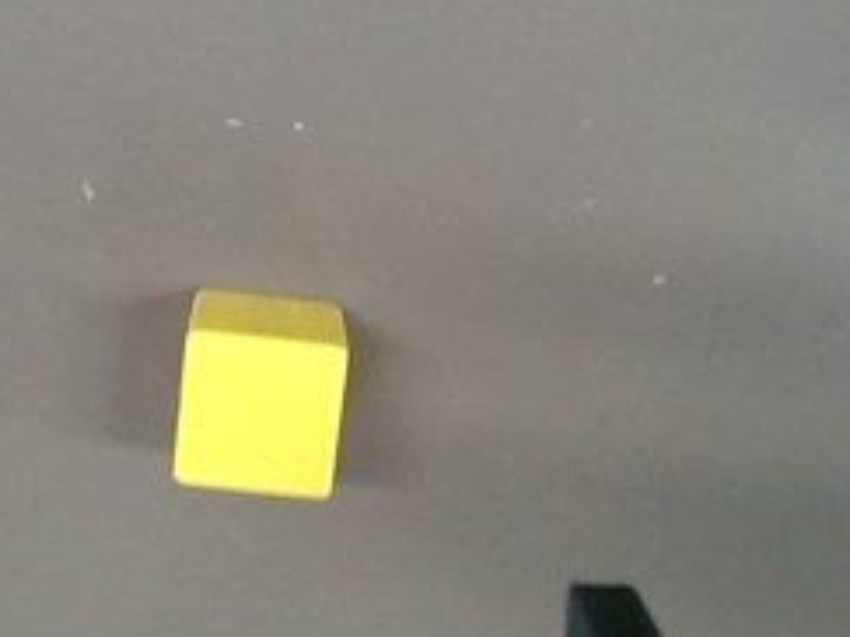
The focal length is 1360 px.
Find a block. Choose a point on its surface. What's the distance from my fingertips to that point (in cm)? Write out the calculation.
Where the fingertips would meet: at (182, 617), depth ≈ 16.4 cm
Block: at (264, 393), depth ≈ 41.0 cm
Ahead = object depth - fingertip depth = 41.0 - 16.4 = 24.6 cm
Right of the fingertips ≈ 0.9 cm
Down from the fingertips ≈ 2.2 cm
Total distance = √(ahead² + right² + down²) = √(24.6² + 0.9² + 2.2²) = 24.7 cm
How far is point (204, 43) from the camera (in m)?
0.445
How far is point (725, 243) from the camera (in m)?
0.447
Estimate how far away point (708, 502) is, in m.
0.461
